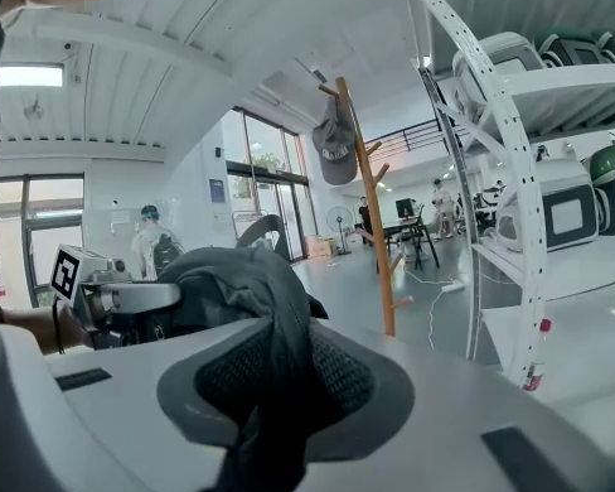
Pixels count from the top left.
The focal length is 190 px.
[request] Does the point at (291, 337) lie farther from the camera than the point at (339, 66)? Write 1 for yes and 0 for no.
[reply] 0
[request] The point at (145, 162) vs the point at (298, 254): is the first one farther from the camera? Write 1 for yes and 0 for no.
[reply] 0
[request] What's the camera depth reading for the point at (460, 149) in meters?
[reply] 0.69 m
[request] From the camera's point of view, which is nearer: the point at (323, 287) or the point at (308, 130)?
[reply] The point at (323, 287)
[request] Please determine how far apart the point at (323, 287) and the point at (339, 66) are. Give it in meters.
[reply] 5.06 m
[request] Please estimate how far the point at (308, 130) lies from the point at (460, 149). Give it in meters.
[reply] 6.30 m
